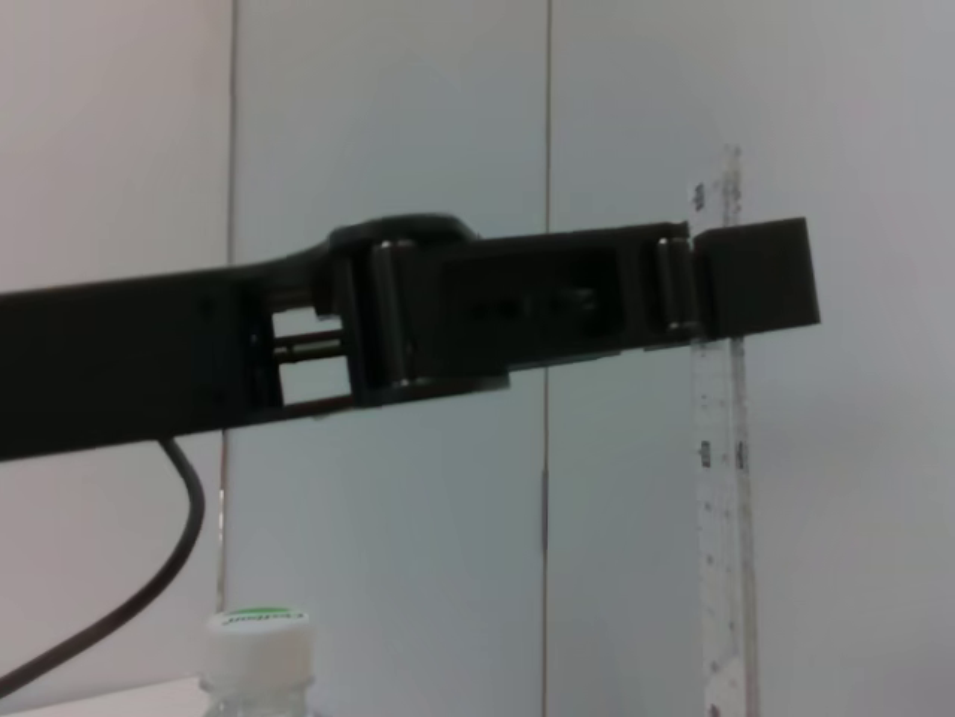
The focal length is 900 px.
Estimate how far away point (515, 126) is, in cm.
56.2
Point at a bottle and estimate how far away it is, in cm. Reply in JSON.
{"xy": [257, 657], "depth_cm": 25.8}
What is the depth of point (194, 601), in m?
0.816
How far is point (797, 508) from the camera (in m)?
0.421
